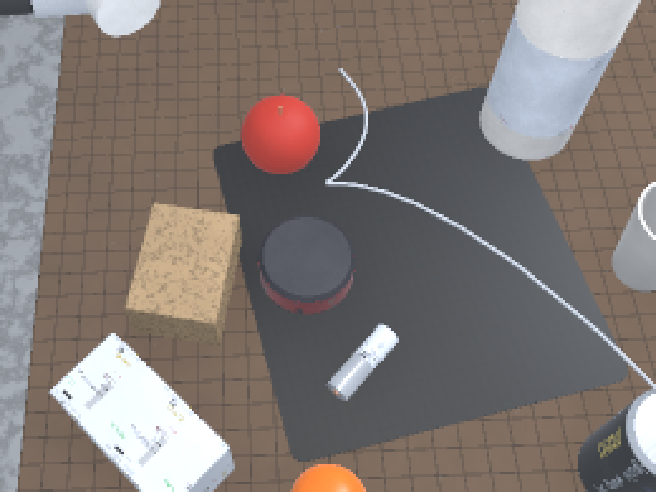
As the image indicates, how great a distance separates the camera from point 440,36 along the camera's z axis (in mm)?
911

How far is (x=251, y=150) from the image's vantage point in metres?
0.78

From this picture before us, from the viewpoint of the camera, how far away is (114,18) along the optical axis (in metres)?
0.72

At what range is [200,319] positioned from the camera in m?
0.70

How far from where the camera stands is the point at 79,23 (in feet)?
2.96

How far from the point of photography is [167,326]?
2.370 feet

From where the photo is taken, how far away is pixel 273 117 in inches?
30.37

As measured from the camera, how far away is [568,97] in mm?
753

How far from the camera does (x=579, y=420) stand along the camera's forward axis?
2.412ft

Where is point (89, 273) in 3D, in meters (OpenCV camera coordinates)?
(-0.222, 0.026, 0.771)

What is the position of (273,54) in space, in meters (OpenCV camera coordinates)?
(-0.059, -0.205, 0.892)

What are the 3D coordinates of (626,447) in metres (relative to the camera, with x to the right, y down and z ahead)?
(0.201, 0.137, 0.614)
